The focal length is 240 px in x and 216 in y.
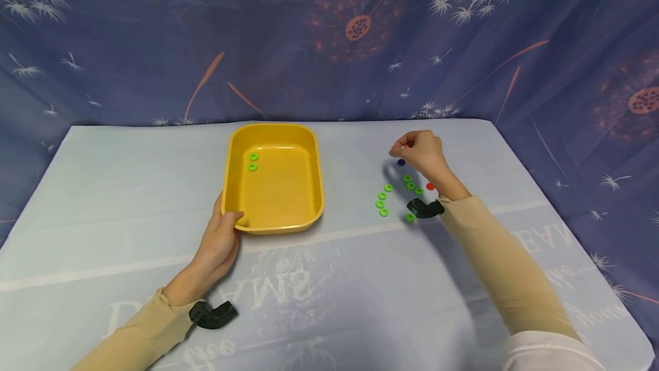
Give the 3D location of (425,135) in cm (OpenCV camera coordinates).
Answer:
(16.1, -9.4, 40.0)

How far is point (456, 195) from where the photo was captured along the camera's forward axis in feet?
1.149

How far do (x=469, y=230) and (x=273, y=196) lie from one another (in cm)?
32.9

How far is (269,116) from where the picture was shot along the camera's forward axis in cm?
56.0

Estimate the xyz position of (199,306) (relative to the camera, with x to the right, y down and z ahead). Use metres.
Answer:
(-0.172, 0.177, 0.318)

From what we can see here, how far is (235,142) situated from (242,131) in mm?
27

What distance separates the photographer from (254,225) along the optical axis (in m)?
0.420

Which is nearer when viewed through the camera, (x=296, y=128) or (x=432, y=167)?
(x=432, y=167)

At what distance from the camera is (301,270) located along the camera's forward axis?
0.394m

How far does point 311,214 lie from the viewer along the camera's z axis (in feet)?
1.451

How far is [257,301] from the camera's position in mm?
362

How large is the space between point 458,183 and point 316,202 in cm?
24.2

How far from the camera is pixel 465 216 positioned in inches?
12.99

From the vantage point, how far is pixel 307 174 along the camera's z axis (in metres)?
0.490

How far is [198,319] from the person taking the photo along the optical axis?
0.310 meters

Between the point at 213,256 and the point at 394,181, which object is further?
the point at 394,181

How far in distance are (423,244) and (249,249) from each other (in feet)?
1.012

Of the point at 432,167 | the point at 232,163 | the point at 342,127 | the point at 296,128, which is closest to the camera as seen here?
the point at 432,167

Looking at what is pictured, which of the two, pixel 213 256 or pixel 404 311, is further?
pixel 404 311

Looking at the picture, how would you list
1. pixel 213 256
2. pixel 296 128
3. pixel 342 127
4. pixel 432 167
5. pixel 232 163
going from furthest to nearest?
1. pixel 342 127
2. pixel 296 128
3. pixel 232 163
4. pixel 432 167
5. pixel 213 256

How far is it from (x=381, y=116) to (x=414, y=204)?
300 mm

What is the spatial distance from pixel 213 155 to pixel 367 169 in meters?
0.335

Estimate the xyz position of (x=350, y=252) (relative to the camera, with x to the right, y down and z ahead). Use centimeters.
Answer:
(3.9, 13.0, 41.9)
